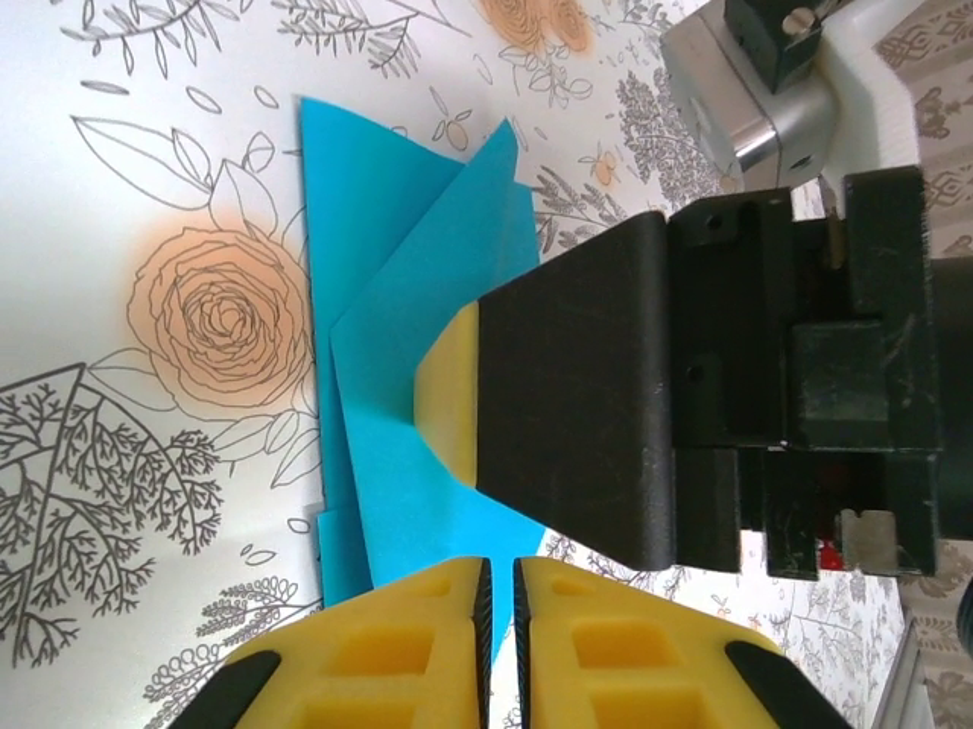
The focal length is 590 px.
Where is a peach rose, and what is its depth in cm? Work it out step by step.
Location: (218, 307)
Opposite edges: (220, 231), (220, 416)
Size in the image = 416 − 231 = 185 px
True size ≈ 3.9 cm
Distance from the camera = focal length × true size ÷ size in the image = 590 × 3.9 ÷ 185 = 12.4 cm
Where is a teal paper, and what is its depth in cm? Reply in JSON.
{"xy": [472, 243], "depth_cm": 17.4}
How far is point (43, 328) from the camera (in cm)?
9.9
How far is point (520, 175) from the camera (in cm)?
20.9
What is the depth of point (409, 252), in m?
0.159
